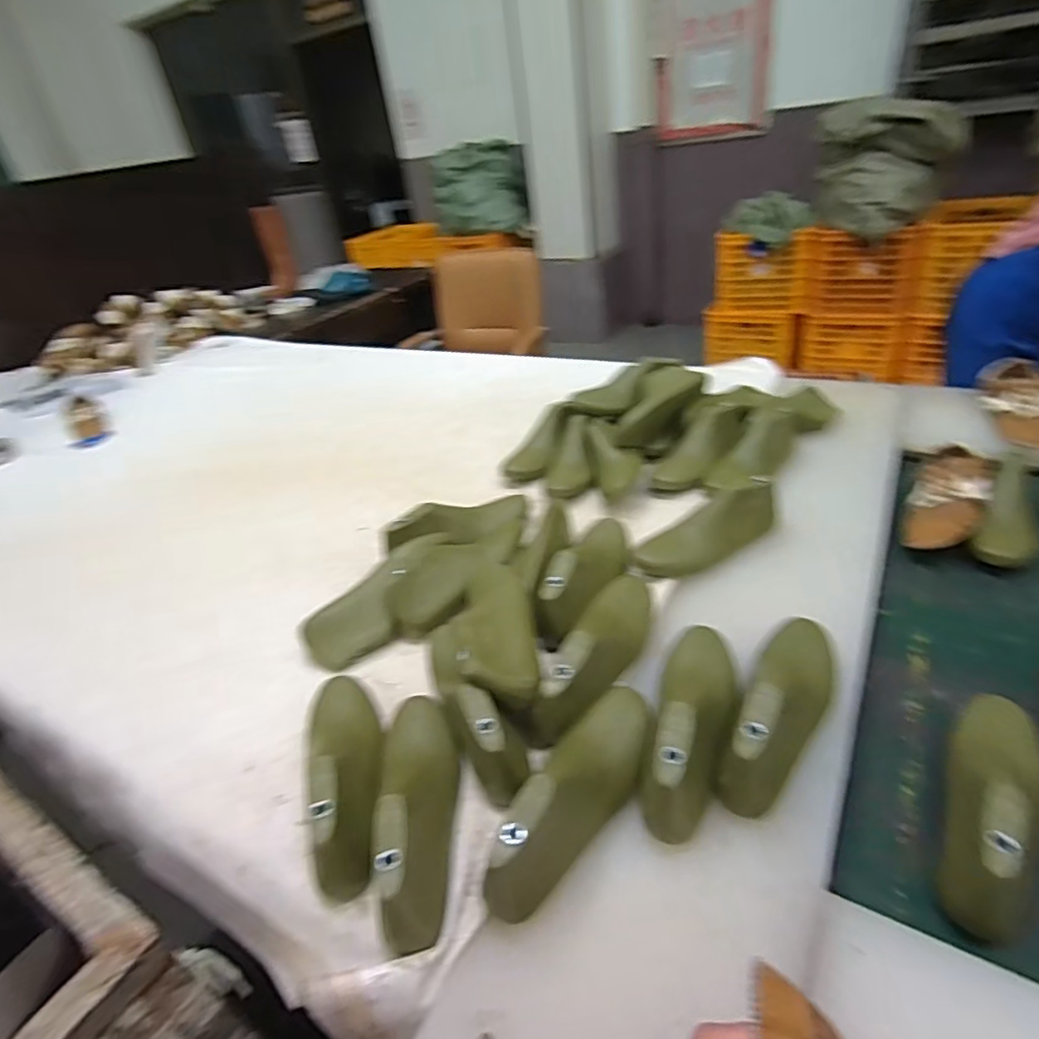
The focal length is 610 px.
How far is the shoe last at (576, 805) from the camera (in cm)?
55.3
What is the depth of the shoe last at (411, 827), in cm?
57.9
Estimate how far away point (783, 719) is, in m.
0.560
